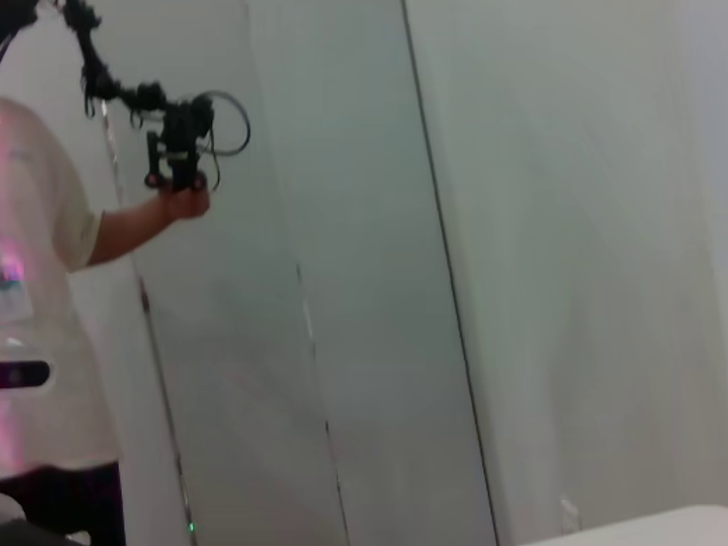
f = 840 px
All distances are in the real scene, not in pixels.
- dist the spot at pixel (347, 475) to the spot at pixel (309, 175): 67cm
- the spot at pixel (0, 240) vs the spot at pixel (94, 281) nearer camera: the spot at pixel (0, 240)
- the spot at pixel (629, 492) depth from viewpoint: 128cm
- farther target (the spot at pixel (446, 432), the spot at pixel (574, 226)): the spot at pixel (446, 432)
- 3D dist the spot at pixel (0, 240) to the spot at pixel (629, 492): 102cm
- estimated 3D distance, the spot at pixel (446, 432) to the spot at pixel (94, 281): 83cm
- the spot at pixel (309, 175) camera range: 181cm
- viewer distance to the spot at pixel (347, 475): 190cm
